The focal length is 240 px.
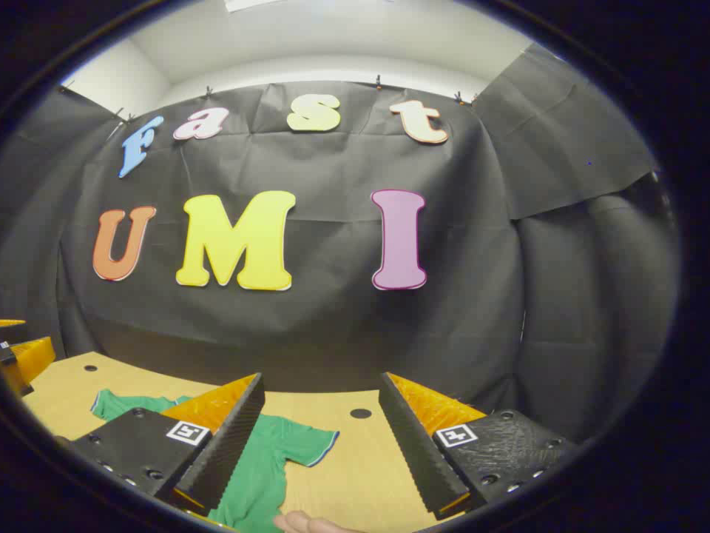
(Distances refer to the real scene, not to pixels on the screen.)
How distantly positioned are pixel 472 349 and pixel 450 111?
1.09 m

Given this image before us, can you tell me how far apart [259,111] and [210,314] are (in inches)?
32.68

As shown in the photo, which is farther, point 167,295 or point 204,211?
point 204,211

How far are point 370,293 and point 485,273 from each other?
37.5 centimetres

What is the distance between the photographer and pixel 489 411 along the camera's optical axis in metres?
0.58

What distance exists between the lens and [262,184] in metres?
0.62

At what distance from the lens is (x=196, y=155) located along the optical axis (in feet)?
1.92

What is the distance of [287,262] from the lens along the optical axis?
594mm

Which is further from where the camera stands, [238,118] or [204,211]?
[238,118]

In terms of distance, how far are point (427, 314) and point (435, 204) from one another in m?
0.37

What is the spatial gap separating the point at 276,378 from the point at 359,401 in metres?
0.24

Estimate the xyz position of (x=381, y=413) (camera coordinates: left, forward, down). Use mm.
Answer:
(-80, 489, 414)

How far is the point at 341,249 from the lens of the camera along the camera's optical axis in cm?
61.6

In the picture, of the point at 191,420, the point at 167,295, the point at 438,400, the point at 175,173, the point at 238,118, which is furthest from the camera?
the point at 238,118

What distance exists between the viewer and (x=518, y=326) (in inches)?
24.54

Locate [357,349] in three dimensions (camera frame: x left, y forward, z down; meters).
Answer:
(-0.012, 0.614, 0.256)

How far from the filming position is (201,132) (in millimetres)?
602

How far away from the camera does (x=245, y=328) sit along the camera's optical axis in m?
0.54

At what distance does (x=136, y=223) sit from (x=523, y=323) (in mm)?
1302

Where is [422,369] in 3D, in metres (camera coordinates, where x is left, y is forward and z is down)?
(-0.209, 0.624, 0.337)

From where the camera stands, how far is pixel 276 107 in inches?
26.73

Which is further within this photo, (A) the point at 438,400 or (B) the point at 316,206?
(B) the point at 316,206

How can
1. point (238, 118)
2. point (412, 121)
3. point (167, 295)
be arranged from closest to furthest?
point (167, 295) → point (238, 118) → point (412, 121)
